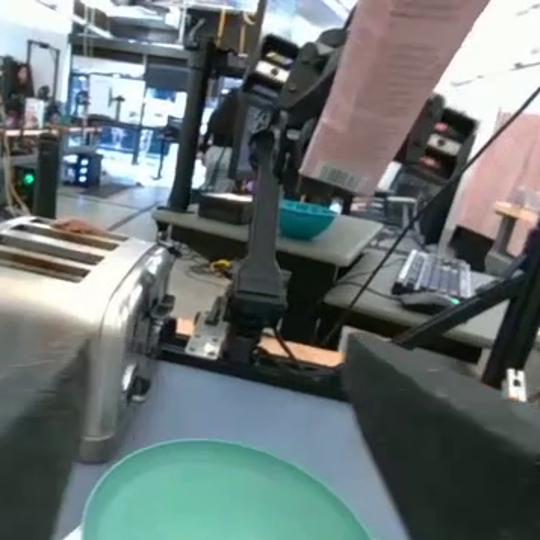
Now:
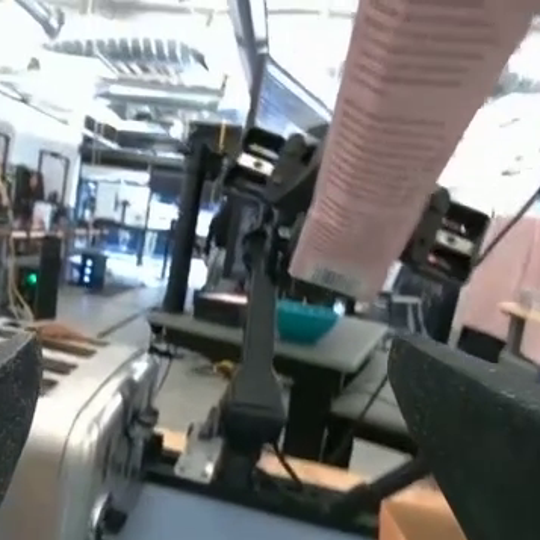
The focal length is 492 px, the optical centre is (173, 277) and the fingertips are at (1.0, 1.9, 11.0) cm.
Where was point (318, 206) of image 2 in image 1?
[329, 113]
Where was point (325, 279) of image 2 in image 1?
[332, 178]
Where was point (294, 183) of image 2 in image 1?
[307, 90]
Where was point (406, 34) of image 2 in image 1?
out of view
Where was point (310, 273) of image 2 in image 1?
[319, 173]
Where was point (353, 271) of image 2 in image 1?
[355, 172]
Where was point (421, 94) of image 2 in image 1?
[422, 26]
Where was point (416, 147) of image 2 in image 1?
[414, 68]
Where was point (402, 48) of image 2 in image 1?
out of view
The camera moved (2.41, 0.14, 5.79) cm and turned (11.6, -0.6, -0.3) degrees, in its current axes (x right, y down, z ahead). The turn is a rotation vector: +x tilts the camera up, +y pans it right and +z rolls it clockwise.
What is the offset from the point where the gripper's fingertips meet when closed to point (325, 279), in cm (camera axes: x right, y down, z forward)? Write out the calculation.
Match in image 1: (332, 178)
Lens distortion: small, but the shift is too small to rely on once the turn is undone
Depth by eye ≈ 28.2 cm
Right of the camera = (x − centre x) × depth / focal length = (325 − 173) × 28.2 / 492 = 8.7 cm
Down from the camera = (y − centre y) × depth / focal length = (279 − 277) × 28.2 / 492 = 0.1 cm
Offset = (right, down, depth) − fingertips = (8.7, 0.1, 28.2) − (1.0, 1.9, 11.0) = (7.7, -1.8, 17.2) cm
If I closed now, would that point be between the fingertips? no
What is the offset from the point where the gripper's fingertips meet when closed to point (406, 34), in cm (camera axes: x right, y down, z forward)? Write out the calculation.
Match in image 1: out of view, so can't triangulate
Depth by eye ≈ 15.2 cm
Right of the camera = (x − centre x) × depth / focal length = (406 − 173) × 15.2 / 492 = 7.2 cm
Down from the camera = (y − centre y) × depth / focal length = (34 − 277) × 15.2 / 492 = -7.5 cm
Offset = (right, down, depth) − fingertips = (7.2, -7.5, 15.2) − (1.0, 1.9, 11.0) = (6.2, -9.4, 4.2) cm
If I closed now, would that point be between the fingertips? no
